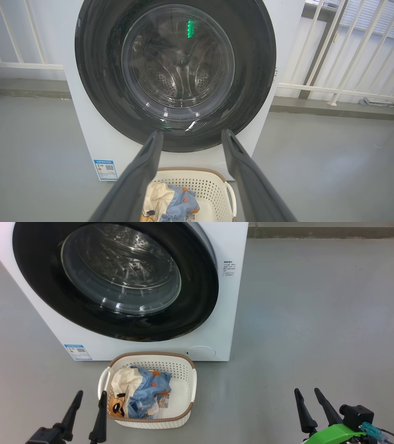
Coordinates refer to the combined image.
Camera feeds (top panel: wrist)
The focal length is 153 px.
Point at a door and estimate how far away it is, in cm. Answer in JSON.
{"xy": [255, 62], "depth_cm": 35.8}
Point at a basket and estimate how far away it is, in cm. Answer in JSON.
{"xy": [197, 181], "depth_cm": 53.4}
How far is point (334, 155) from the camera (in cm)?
83.0
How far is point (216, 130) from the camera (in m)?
0.441
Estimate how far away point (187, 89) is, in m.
0.471
